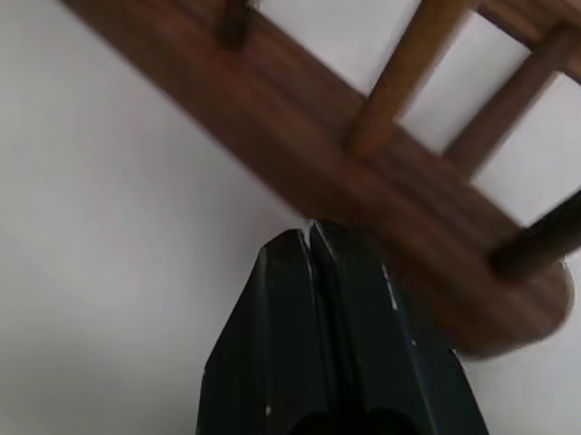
Tell which is farther away: the spot at pixel (94, 42) or the spot at pixel (310, 166). -> The spot at pixel (94, 42) sits farther back.
Distance between the spot at pixel (80, 382) and the spot at pixel (94, 42) please -> That's roughly 86 mm.
Which is farther from the spot the photo was taken from, the spot at pixel (365, 386) or the spot at pixel (195, 103)? -> The spot at pixel (195, 103), by depth.
How far is the spot at pixel (80, 382) from me, looking through this camera? -> It's about 102 mm away.
Tell me the distance from the viewpoint to the spot at pixel (339, 102). -> It's 121 mm away.
distance from camera to the spot at pixel (343, 137)? -> It's 117 mm away.
distance from the spot at pixel (343, 137) to the spot at pixel (195, 103)? -> Roughly 38 mm.
